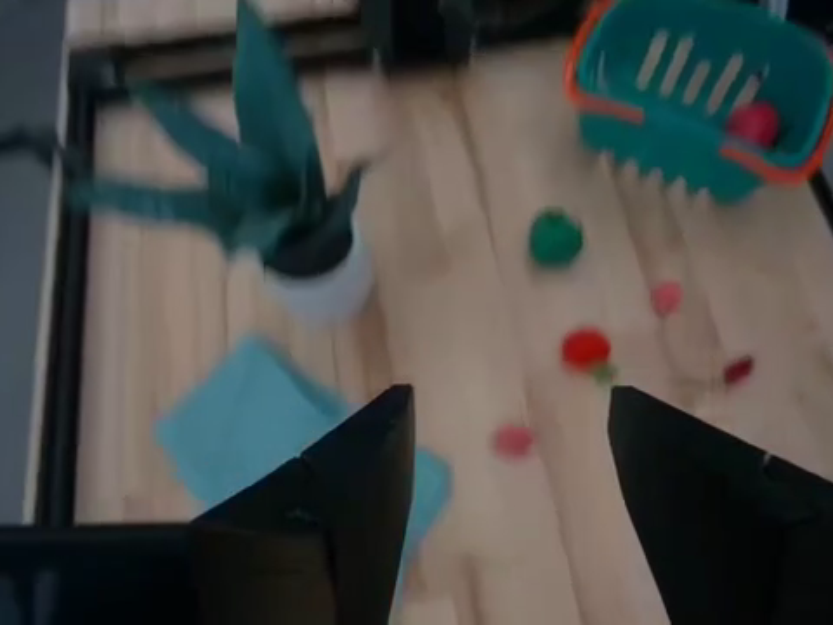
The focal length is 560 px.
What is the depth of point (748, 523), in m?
0.064
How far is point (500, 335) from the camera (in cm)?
51.4
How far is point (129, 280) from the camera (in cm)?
53.3
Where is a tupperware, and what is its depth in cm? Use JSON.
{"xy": [701, 87], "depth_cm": 59.5}
